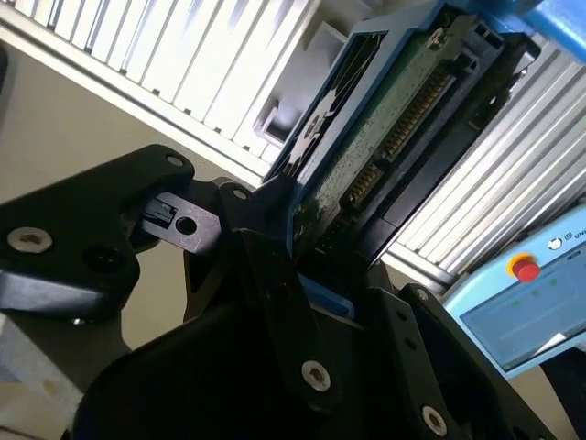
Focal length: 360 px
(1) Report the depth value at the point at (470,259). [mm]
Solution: around 518 mm
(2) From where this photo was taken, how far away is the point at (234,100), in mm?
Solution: around 426 mm
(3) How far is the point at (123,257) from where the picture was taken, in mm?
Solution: around 72 mm
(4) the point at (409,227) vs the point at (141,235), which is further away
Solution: the point at (409,227)
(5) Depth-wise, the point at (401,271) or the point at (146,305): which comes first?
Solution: the point at (401,271)
